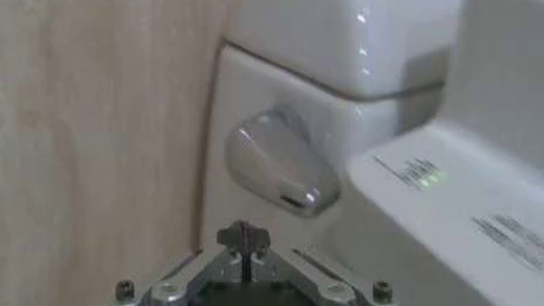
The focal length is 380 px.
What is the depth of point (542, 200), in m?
0.179
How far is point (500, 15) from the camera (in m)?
0.198
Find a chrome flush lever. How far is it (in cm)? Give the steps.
Location: (280, 167)
Opposite edges: (249, 189), (311, 144)
Size in pixels = √((311 − 249)² + (189 − 144)²) = 77 px
Real size ≈ 4.7 cm
Distance from the camera = focal length × real size / size in pixels = 380 × 4.7 / 77 = 23.2 cm
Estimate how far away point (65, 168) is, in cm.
30.9
